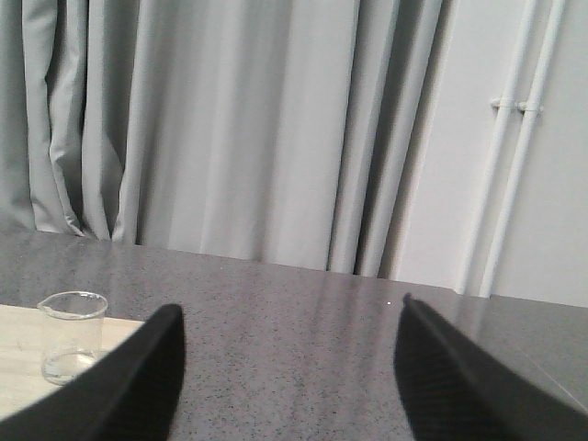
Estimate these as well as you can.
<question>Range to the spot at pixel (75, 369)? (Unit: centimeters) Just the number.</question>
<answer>38.0</answer>
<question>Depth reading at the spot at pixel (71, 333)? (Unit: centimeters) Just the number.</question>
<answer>35.9</answer>
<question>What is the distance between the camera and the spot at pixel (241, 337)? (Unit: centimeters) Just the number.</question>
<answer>52.4</answer>
